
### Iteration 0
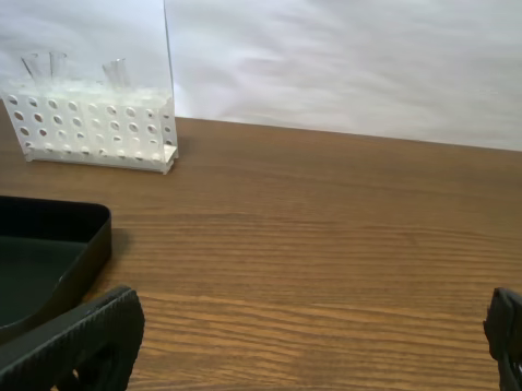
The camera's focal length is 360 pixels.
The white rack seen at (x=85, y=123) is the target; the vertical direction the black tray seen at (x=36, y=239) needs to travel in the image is up.
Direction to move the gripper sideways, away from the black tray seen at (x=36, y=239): right.
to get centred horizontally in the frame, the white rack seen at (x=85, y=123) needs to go right.

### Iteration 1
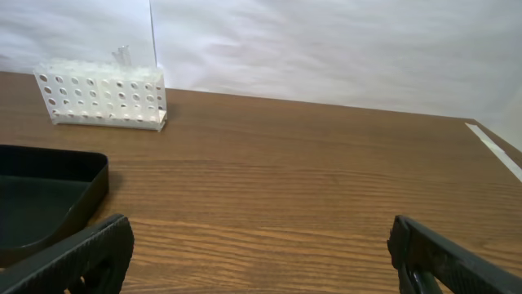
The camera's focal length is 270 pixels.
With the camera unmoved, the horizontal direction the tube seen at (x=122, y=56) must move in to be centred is right.
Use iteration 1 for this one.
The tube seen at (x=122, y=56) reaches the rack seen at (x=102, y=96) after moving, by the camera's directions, 0.036 metres left, 0.063 metres down and 0.009 metres forward.
